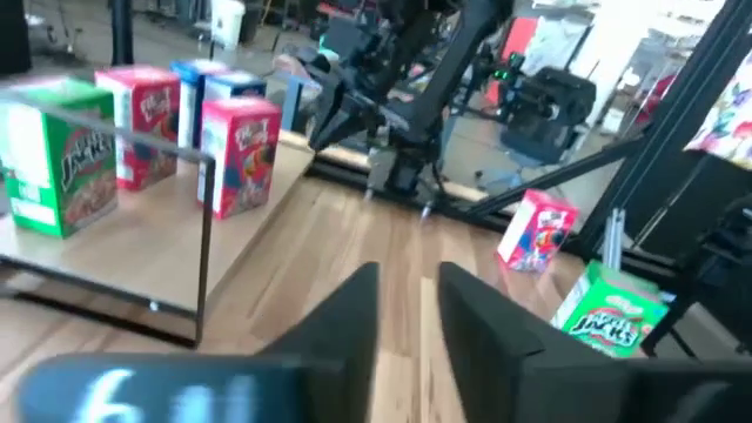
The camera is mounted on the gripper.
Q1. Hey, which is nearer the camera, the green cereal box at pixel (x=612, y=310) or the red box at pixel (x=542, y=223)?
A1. The green cereal box

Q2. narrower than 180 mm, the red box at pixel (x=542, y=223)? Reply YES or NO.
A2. YES

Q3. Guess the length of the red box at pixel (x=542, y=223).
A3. 126 mm

